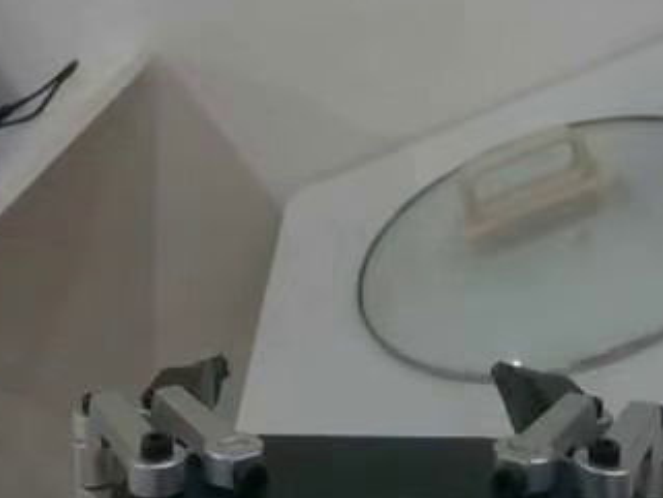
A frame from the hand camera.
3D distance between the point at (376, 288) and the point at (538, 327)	13.7 centimetres.
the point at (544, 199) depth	44.1 centimetres.
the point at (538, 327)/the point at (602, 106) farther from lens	The point at (602, 106).
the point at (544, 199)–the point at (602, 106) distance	18.5 centimetres.
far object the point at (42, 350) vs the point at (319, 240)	The point at (42, 350).
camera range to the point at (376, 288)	49.8 centimetres.
